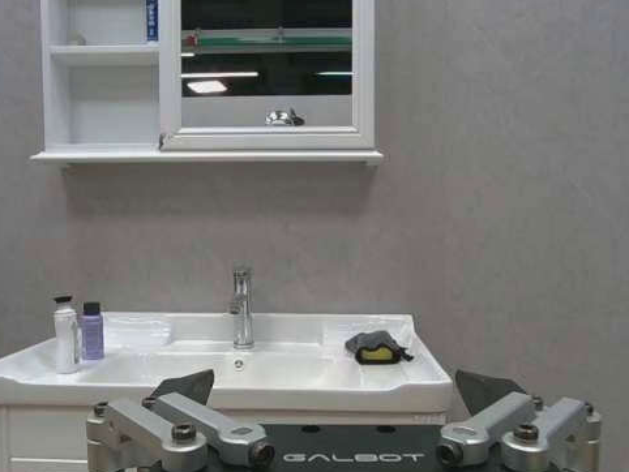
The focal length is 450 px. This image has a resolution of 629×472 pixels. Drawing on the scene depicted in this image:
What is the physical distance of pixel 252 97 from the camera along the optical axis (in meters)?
1.038

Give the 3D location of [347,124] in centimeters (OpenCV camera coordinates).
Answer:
(7.7, -25.5, 103.4)

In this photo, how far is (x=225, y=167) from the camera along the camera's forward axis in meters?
1.103

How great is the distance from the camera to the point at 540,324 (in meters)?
1.087

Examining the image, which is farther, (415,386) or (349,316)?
(349,316)

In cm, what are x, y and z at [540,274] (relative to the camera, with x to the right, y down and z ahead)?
(54.8, 9.3, 108.2)

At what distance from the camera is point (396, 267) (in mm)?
1098

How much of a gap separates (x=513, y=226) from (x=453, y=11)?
0.530 meters

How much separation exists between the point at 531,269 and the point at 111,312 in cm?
103.8

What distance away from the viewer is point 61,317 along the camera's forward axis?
84.5 cm

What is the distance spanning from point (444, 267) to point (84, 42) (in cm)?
102.4

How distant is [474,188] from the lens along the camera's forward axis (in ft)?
3.553

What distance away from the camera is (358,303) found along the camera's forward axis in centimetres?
110.3

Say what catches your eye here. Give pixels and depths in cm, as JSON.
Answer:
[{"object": "white bottle", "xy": [64, 335], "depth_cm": 84.7}, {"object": "shorter lilac bottle", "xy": [93, 333], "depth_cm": 94.4}]

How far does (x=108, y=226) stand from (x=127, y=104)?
0.989 feet

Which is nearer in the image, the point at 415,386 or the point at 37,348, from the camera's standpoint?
the point at 415,386

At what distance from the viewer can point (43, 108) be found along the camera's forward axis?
1111 millimetres
